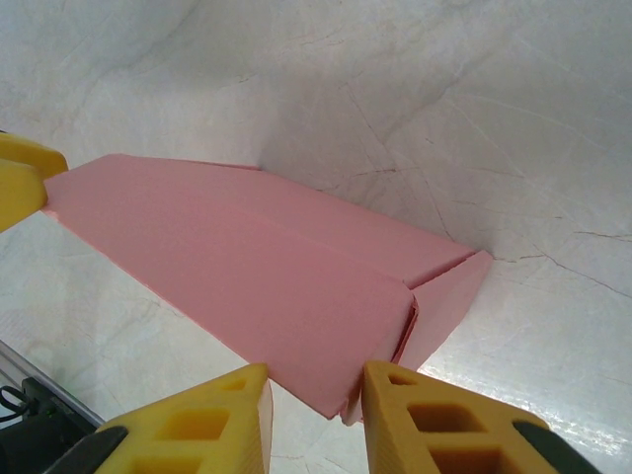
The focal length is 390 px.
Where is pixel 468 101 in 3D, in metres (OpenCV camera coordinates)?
(0.075, -0.066, 0.184)

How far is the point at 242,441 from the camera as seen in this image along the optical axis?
0.196ft

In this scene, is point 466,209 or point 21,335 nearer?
point 466,209

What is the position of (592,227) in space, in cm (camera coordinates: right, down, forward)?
(11.8, -0.4, 16.1)

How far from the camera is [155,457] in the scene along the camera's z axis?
2.30 inches

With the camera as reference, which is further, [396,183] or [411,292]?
[396,183]

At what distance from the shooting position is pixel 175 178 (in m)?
0.153

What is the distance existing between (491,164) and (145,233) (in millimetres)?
153

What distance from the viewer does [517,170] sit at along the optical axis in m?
0.175

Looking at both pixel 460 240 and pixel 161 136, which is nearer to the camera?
pixel 460 240

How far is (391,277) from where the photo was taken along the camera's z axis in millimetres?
108

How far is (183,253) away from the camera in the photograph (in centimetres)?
12.2

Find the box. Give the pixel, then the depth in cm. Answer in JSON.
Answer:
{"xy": [247, 257], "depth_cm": 11.8}

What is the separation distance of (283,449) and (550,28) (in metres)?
0.284

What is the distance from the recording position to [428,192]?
0.650 feet

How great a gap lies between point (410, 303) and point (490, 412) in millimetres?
39

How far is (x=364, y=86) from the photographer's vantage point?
213mm

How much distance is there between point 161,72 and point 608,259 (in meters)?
0.318
